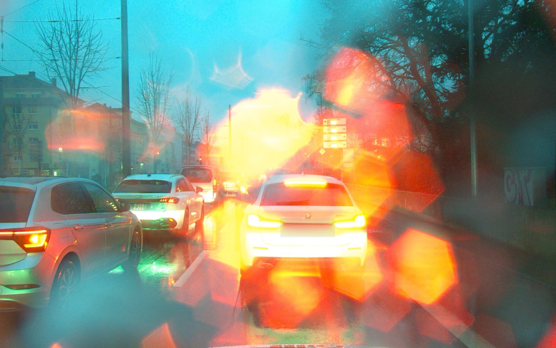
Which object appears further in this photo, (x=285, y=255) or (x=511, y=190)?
(x=511, y=190)

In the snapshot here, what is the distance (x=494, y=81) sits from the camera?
13.5 meters

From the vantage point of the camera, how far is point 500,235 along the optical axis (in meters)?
9.68

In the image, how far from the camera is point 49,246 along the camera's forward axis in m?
4.48

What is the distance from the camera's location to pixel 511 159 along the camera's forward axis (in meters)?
13.5

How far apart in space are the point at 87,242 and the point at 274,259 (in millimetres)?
2251

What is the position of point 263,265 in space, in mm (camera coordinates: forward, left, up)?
(6031, 244, -1154)

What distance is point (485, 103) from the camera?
1414 cm

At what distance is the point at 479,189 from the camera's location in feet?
40.2

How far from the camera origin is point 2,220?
14.2 feet

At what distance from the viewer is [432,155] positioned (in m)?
19.8

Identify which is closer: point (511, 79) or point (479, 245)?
point (479, 245)

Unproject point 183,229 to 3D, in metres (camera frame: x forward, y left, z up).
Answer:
(10.68, 2.27, -1.26)

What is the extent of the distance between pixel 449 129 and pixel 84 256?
12.6 m

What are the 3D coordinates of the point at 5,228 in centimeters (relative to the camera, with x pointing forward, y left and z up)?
(427, 253, -49)

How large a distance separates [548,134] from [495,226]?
2061 mm

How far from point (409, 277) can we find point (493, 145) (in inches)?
352

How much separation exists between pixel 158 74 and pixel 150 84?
2.15ft

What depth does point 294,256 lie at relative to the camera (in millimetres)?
6020

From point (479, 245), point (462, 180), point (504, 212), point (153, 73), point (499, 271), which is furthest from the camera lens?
point (153, 73)

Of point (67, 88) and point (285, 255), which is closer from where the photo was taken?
point (285, 255)

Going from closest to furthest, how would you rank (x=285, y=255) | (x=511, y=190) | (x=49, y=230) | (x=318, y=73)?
(x=49, y=230) → (x=285, y=255) → (x=511, y=190) → (x=318, y=73)

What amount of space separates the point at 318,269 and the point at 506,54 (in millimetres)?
9815
